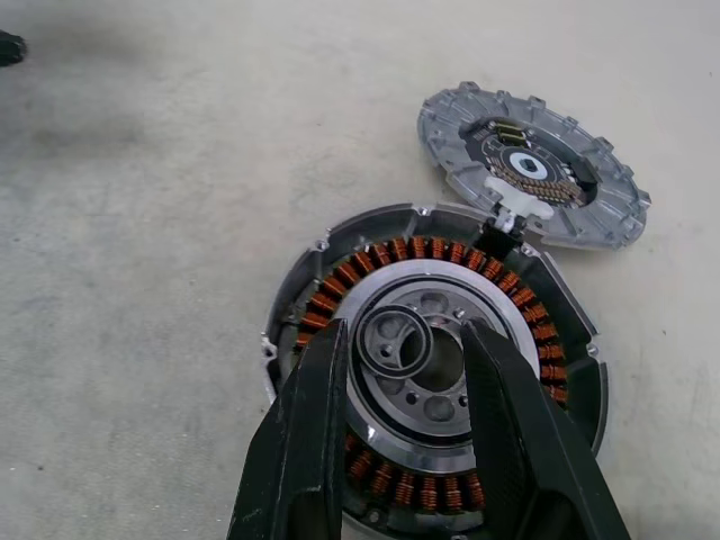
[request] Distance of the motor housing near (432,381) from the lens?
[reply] 10.5 centimeters from the camera.
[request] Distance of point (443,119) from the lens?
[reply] 14.8 centimeters from the camera.
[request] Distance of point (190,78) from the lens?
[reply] 17.1 centimeters from the camera.
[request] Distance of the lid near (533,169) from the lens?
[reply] 14.6 centimeters from the camera.
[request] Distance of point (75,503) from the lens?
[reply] 9.7 centimeters from the camera.
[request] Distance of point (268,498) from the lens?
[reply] 5.7 centimeters from the camera.
